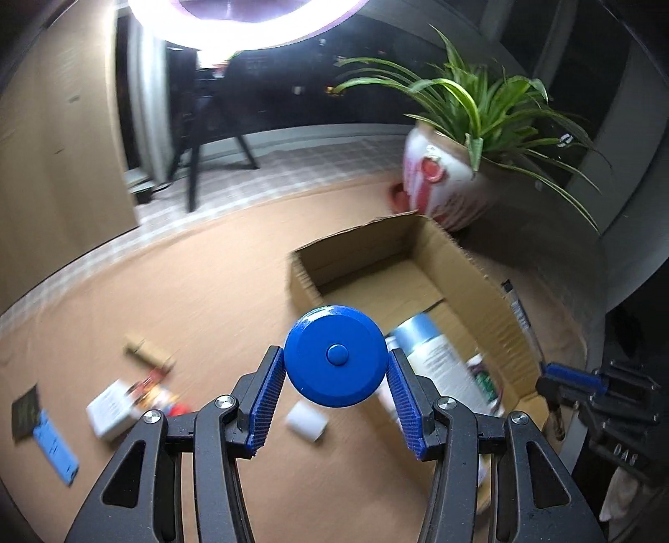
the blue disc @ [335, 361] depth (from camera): 11.2 cm
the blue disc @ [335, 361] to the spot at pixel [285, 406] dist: 11.3 cm
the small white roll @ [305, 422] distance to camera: 17.9 cm
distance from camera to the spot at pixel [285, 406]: 19.4 cm
